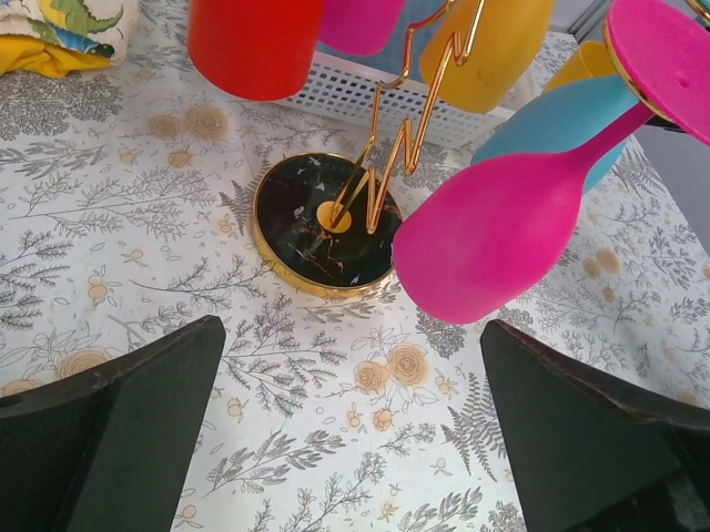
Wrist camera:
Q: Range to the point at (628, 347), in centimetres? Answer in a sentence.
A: In camera coordinates, the point at (628, 347) has a depth of 53cm.
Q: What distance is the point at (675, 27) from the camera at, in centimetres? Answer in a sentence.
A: In this image, the depth of the point at (675, 27) is roughly 16cm.
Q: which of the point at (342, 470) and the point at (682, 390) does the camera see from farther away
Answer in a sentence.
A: For the point at (342, 470) versus the point at (682, 390), the deeper object is the point at (682, 390).
